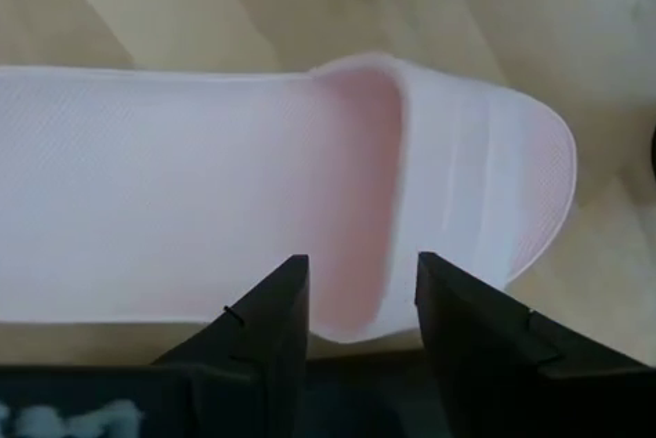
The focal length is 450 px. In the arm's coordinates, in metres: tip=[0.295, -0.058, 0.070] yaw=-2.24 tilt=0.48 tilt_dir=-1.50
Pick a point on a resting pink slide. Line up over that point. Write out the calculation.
Resting pink slide: pixel (100, 195)
Where the gripper would land: (273, 231)
Gap right in the image ~ -0.066 m
Gap up in the image ~ 0.016 m
Image right, in the arm's axes = (cos(yaw), sin(yaw)) = (cos(-2.24), sin(-2.24)) = (-0.620, -0.784)
Image up, in the arm's axes = (-sin(yaw), cos(yaw)) = (0.784, -0.620)
Move = gap right * image right + gap up * image up = -0.066 * (-0.620, -0.784) + 0.016 * (0.784, -0.620) = (0.053, 0.042) m
Goal = tip + move = (0.295, -0.058) + (0.053, 0.042) = (0.348, -0.016) m
Length of the move = sqrt(0.053**2 + 0.042**2) = 0.068 m
Lined up before moving (within 0.02 m)? 0.068 >= 0.02, so no
